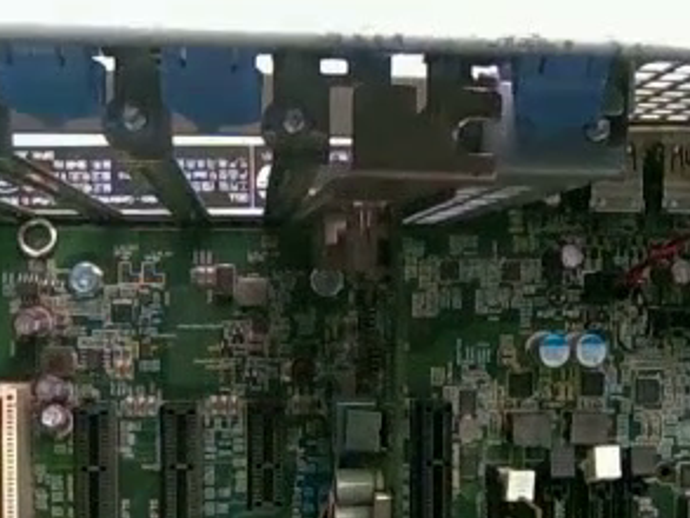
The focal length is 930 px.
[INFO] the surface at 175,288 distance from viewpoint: 0.226 meters
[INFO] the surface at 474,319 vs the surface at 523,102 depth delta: 0.117 meters
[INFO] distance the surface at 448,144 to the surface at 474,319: 0.119 meters
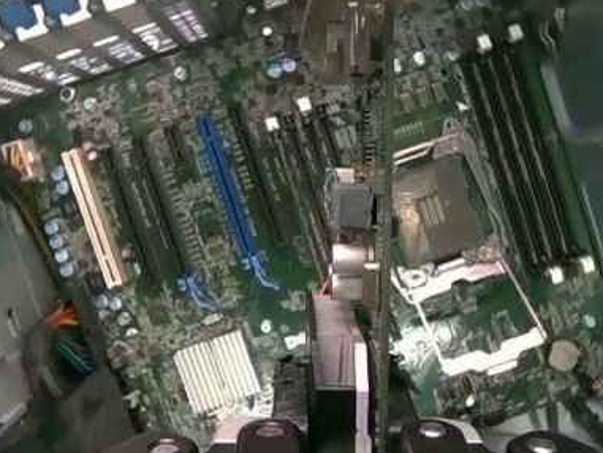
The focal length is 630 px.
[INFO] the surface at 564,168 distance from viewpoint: 0.386 meters
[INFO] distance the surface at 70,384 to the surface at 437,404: 0.219 meters
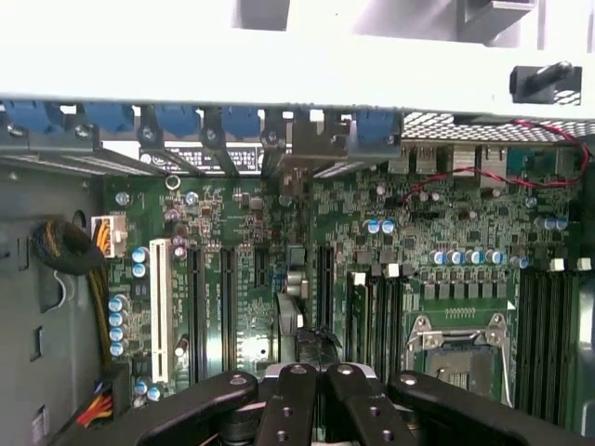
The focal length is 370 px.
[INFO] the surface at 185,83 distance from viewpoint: 0.080 meters
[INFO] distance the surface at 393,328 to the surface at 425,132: 0.129 meters
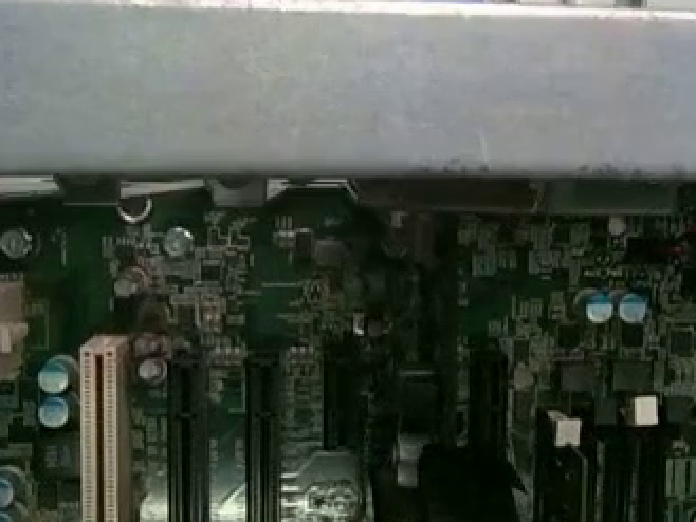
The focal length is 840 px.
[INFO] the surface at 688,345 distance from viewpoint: 0.233 meters
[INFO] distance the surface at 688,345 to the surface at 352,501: 0.105 meters
